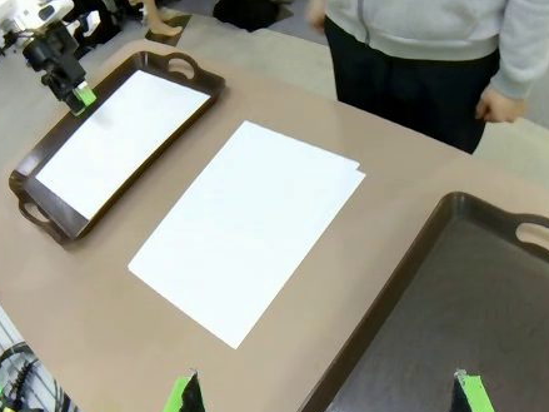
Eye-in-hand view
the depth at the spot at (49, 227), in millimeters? Approximately 680 millimeters
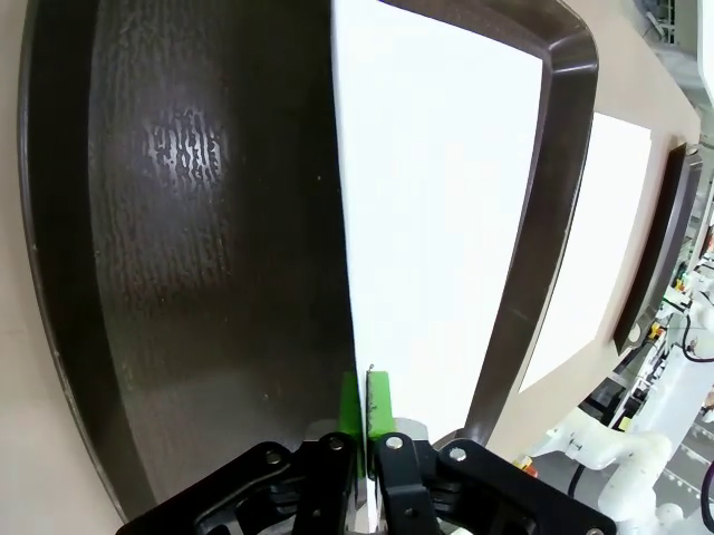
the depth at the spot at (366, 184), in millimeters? Approximately 170 millimeters
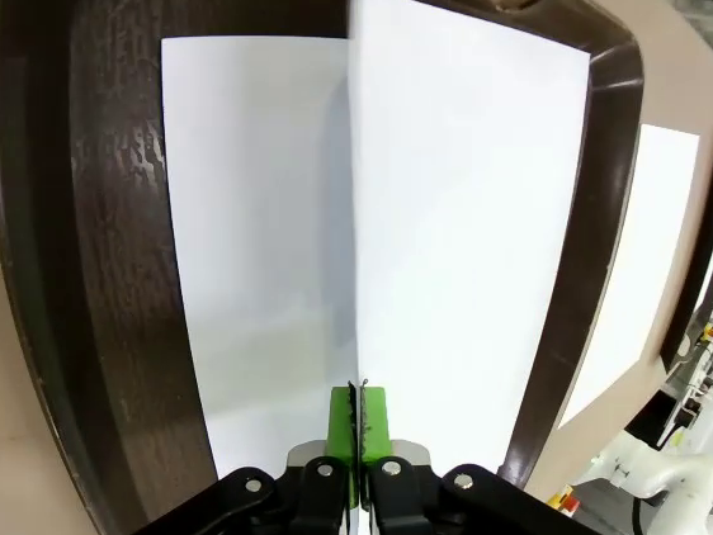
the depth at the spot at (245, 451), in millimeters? Approximately 165 millimeters
